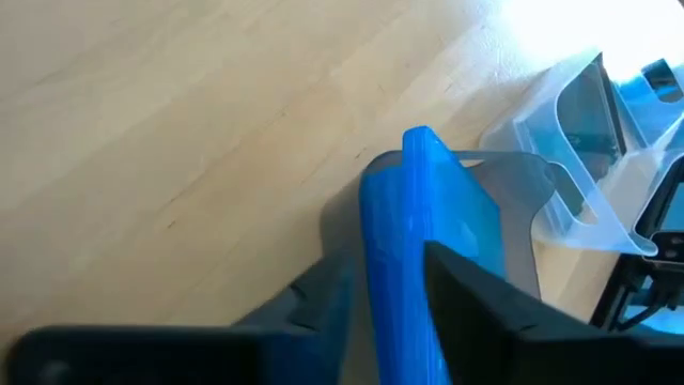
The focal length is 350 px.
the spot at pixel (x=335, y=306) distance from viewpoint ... 7 centimeters.
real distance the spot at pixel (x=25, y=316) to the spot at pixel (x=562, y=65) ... 46 centimeters.
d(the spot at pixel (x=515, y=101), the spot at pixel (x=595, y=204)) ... 14 centimeters.
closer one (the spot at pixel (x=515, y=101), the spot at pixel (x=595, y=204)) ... The spot at pixel (x=595, y=204).
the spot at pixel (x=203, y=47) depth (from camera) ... 23 centimeters.
